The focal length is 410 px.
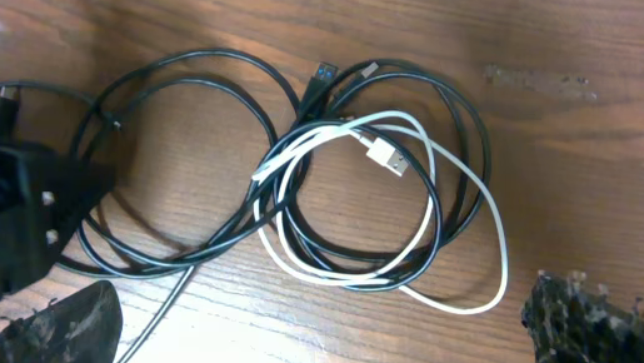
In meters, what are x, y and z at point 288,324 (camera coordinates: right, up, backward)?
(-0.023, -0.096, -0.272)

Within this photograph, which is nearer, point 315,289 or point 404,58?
point 315,289

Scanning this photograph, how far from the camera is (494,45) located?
301 mm

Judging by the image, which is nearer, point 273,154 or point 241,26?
point 273,154

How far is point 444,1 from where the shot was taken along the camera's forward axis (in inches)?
12.00

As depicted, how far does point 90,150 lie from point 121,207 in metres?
0.046

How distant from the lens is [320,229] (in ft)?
0.922

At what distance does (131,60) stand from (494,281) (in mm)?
303

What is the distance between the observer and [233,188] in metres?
0.284

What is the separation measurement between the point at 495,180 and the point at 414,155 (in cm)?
6.0

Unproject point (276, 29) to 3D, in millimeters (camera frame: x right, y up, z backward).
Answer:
(-34, 113, -300)

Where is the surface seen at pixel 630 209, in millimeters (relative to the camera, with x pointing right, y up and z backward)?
(217, -20, -286)

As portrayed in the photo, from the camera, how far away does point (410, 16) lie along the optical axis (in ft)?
0.994

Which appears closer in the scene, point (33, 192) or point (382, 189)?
point (33, 192)

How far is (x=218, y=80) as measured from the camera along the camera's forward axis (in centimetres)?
29.4

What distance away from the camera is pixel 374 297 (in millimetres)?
275

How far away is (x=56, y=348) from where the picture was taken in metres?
0.075

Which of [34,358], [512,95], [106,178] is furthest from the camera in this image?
[512,95]

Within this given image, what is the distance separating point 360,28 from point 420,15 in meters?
0.046

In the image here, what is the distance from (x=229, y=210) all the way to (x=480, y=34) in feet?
0.740

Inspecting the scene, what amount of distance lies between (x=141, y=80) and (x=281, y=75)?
0.338 feet

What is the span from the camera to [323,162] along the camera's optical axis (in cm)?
28.7

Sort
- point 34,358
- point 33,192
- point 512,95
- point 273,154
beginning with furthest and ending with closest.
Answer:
point 512,95 → point 273,154 → point 33,192 → point 34,358
